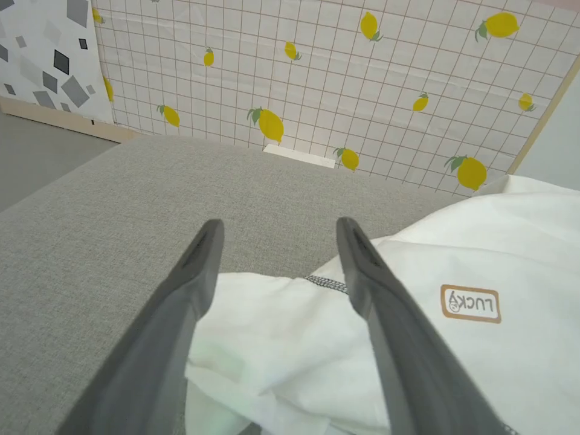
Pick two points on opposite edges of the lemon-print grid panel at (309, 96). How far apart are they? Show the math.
Actual size ≈ 126.1 cm
Endpoints: (112, 96), (552, 96)
Size in pixels = 552 − 112 = 440 px
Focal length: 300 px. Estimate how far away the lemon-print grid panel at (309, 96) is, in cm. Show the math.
Distance from the camera = focal length × actual size ÷ size in pixels = 300 × 126.1 ÷ 440 = 86.0 cm
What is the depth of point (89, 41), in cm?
91.0
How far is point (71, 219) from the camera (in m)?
0.273
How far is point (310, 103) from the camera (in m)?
0.841
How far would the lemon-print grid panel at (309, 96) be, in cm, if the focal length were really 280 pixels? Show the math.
Distance from the camera = focal length × actual size ÷ size in pixels = 280 × 126.1 ÷ 440 = 80.2 cm
